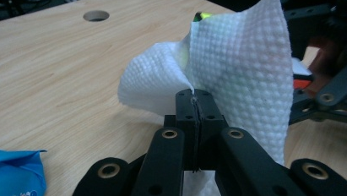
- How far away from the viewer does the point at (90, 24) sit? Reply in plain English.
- The point at (90, 24) sits about 34.4 centimetres away.
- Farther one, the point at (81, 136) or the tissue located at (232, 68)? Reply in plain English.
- I think the point at (81, 136).
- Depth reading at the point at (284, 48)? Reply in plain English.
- Depth: 7.7 centimetres.
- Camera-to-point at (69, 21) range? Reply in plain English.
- I'd estimate 34.4 centimetres.
